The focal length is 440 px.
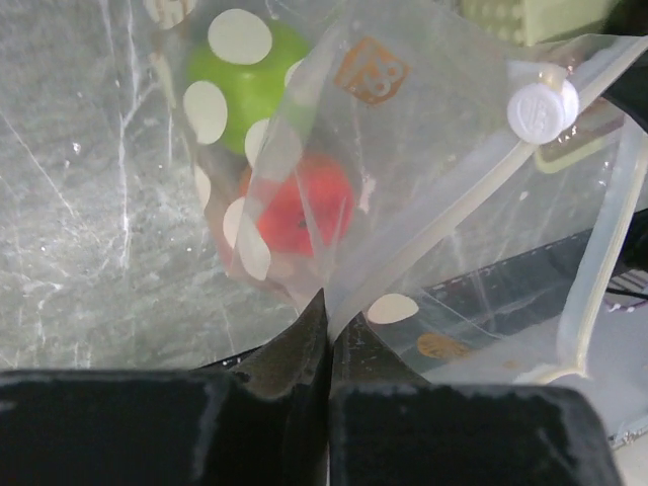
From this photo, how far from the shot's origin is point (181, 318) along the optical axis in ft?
1.22

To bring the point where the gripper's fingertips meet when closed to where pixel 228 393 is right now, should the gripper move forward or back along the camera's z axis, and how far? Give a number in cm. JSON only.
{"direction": "back", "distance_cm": 11.3}

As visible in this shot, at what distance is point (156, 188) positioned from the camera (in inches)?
12.53

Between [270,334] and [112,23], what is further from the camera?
[270,334]

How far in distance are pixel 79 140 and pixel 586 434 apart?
32.2 centimetres

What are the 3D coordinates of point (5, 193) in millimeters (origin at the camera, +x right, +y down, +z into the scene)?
(-202, -31, 291)

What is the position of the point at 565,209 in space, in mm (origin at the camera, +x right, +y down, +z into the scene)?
(266, -37, 461)

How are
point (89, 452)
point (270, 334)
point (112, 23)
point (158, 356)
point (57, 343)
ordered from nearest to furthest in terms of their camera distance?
point (89, 452)
point (112, 23)
point (57, 343)
point (158, 356)
point (270, 334)

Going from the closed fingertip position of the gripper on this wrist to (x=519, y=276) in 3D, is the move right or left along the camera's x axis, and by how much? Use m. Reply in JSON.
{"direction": "right", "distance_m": 0.218}

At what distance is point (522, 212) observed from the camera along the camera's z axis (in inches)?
17.52

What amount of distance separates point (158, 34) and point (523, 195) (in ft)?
1.17

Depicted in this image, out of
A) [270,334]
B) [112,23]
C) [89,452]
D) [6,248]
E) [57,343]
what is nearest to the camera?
[89,452]

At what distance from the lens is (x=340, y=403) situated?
0.03 metres

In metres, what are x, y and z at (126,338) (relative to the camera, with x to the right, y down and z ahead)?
(-0.160, 0.078, 0.365)

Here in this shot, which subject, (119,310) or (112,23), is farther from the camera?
(119,310)

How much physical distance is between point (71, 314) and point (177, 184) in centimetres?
12.9

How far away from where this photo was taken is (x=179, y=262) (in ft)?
1.15

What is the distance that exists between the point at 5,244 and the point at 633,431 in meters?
1.04

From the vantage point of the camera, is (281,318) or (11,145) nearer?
(11,145)

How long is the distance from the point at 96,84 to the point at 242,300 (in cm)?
19.4

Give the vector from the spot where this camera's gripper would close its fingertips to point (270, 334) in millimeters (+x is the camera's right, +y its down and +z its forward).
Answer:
(-53, 67, 261)

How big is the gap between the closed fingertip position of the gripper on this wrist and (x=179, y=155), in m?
0.21

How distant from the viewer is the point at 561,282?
19.70 inches

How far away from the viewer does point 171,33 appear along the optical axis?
0.28m

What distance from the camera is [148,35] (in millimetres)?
275

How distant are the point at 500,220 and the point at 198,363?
326 millimetres

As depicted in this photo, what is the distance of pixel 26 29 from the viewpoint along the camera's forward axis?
10.10 inches
